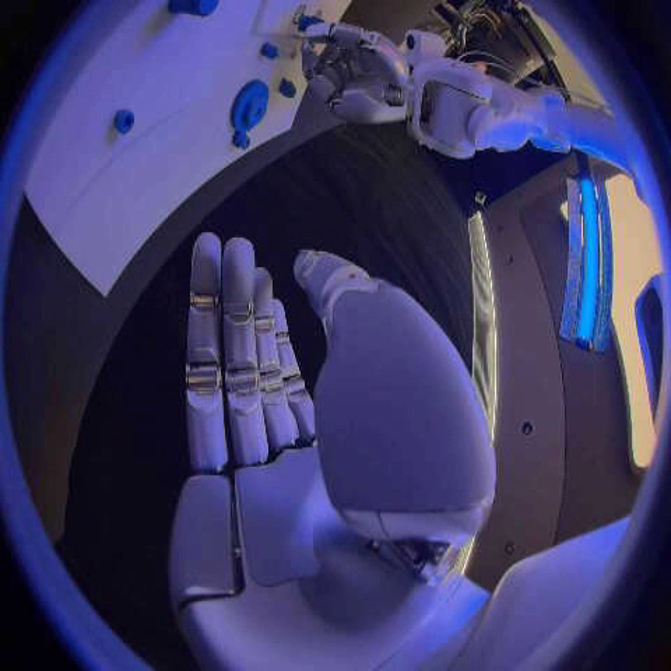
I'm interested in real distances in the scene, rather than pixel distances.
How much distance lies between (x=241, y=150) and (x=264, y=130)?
5.3 centimetres

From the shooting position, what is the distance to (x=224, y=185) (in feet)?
0.869

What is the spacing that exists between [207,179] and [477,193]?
328.5 cm

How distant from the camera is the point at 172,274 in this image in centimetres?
23.1

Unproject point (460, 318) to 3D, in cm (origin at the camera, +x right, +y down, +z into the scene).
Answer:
(101.6, -10.6, 126.1)

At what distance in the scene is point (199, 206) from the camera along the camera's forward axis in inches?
9.23

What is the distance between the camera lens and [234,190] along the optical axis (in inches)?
11.81

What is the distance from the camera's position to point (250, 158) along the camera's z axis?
0.941ft

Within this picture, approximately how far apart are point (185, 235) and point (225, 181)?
10.5 cm

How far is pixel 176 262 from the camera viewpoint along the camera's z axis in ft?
0.770

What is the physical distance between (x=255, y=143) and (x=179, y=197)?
147 mm

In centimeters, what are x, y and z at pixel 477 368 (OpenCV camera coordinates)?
(120.7, 21.8, 126.1)

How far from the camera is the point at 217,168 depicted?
20.1cm

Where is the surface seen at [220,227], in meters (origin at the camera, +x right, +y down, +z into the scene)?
(-0.199, -0.157, 0.289)

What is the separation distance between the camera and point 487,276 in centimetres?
159.2

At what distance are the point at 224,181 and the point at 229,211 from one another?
0.050 metres

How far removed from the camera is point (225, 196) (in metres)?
0.286
